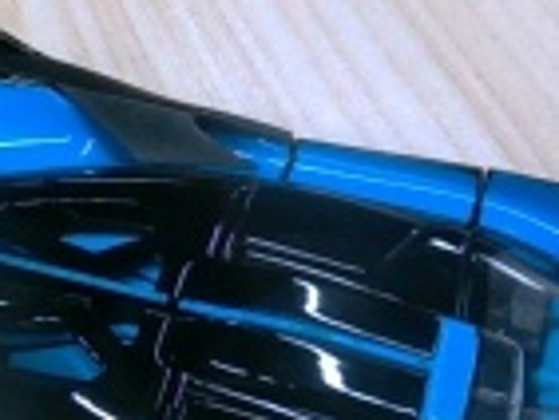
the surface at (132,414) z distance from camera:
8.8 centimeters
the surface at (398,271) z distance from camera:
9.3 centimeters
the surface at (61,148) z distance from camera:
11.0 centimeters
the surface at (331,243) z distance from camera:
9.6 centimeters
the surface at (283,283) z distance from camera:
9.2 centimeters
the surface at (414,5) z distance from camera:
15.4 centimeters
